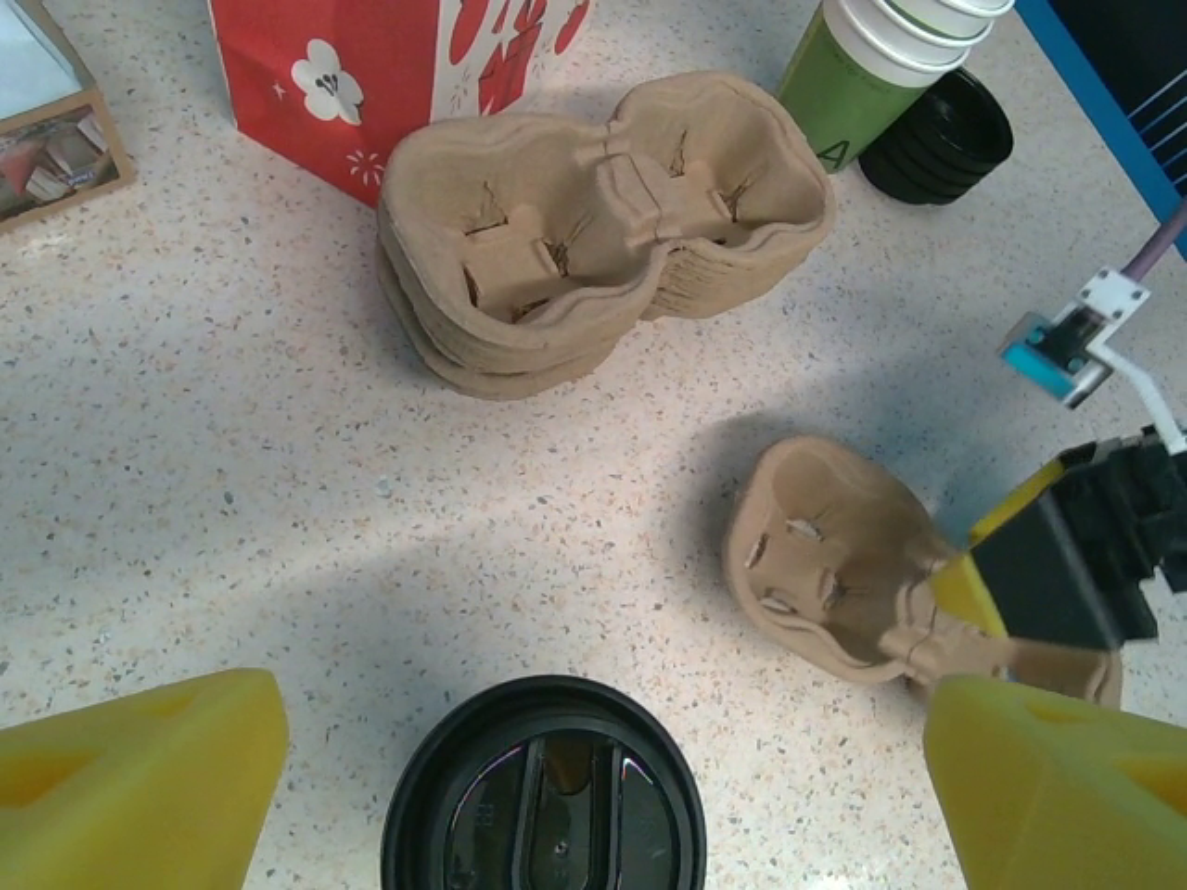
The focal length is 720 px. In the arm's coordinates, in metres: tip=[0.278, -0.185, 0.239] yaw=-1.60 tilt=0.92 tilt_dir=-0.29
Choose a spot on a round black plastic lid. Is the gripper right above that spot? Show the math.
Round black plastic lid: at (549, 787)
Going straight down, the gripper lands at: (472, 732)
Gap right in the picture ≈ 0.021 m
Gap up in the picture ≈ -0.013 m
Picture right, in the arm's axes = (cos(yaw), sin(yaw)) = (cos(-1.60), sin(-1.60)) = (-0.029, -1.000)
Picture up, in the arm's axes = (-sin(yaw), cos(yaw)) = (1.000, -0.029)
Move = gap right × picture right + gap up × picture up = 0.021 × (-0.029, -1.000) + (-0.013) × (1.000, -0.029) = (-0.014, -0.021) m
Goal = tip + move = (0.278, -0.185) + (-0.014, -0.021) = (0.264, -0.206) m
Distance to move = √((-0.014)² + (-0.021)²) = 0.025 m
Lined up (within 0.02 m)? 0.025 ≥ 0.02, so no
